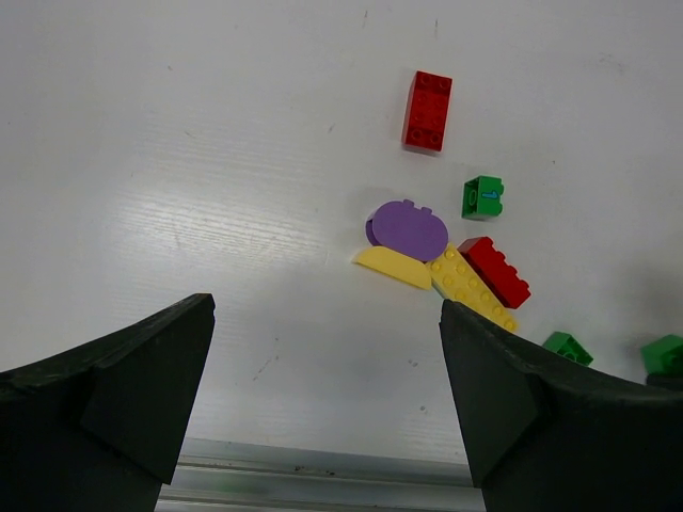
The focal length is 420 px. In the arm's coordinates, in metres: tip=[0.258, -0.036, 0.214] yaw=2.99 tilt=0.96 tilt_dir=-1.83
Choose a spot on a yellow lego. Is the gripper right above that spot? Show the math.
Yellow lego: at (378, 258)
Spot straight below the gripper: (300, 295)
Error right in the image ≈ 0.059 m
Error up in the image ≈ 0.029 m
Image right, in the arm's axes = (cos(yaw), sin(yaw)) = (cos(2.99), sin(2.99)) = (-0.989, 0.151)
Image up, in the arm's axes = (-sin(yaw), cos(yaw)) = (-0.151, -0.989)
Move = error right · image right + error up · image up = 0.059 · (-0.989, 0.151) + 0.029 · (-0.151, -0.989) = (-0.063, -0.020) m
New position = tip + move = (0.258, -0.036) + (-0.063, -0.020) = (0.195, -0.056) m
Length of the move = √((-0.063)² + (-0.020)²) = 0.066 m
Lined up (within 0.02 m)? 0.066 ≥ 0.02, so no
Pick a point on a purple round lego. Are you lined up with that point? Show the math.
Purple round lego: at (416, 234)
Spot straight below the gripper: (300, 295)
Error right in the image ≈ 0.090 m
Error up in the image ≈ 0.049 m
Image right, in the arm's axes = (cos(yaw), sin(yaw)) = (cos(2.99), sin(2.99)) = (-0.989, 0.151)
Image up, in the arm's axes = (-sin(yaw), cos(yaw)) = (-0.151, -0.989)
Move = error right · image right + error up · image up = 0.090 · (-0.989, 0.151) + 0.049 · (-0.151, -0.989) = (-0.096, -0.035) m
New position = tip + move = (0.258, -0.036) + (-0.096, -0.035) = (0.162, -0.071) m
Length of the move = √((-0.096)² + (-0.035)²) = 0.102 m
Lined up (within 0.02 m)? 0.102 ≥ 0.02, so no
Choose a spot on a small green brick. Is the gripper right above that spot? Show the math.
Small green brick: at (482, 194)
Spot straight below the gripper: (300, 295)
Error right in the image ≈ 0.144 m
Error up in the image ≈ 0.083 m
Image right, in the arm's axes = (cos(yaw), sin(yaw)) = (cos(2.99), sin(2.99)) = (-0.989, 0.151)
Image up, in the arm's axes = (-sin(yaw), cos(yaw)) = (-0.151, -0.989)
Move = error right · image right + error up · image up = 0.144 · (-0.989, 0.151) + 0.083 · (-0.151, -0.989) = (-0.155, -0.060) m
New position = tip + move = (0.258, -0.036) + (-0.155, -0.060) = (0.103, -0.096) m
Length of the move = √((-0.155)² + (-0.060)²) = 0.166 m
Lined up (within 0.02 m)? 0.166 ≥ 0.02, so no
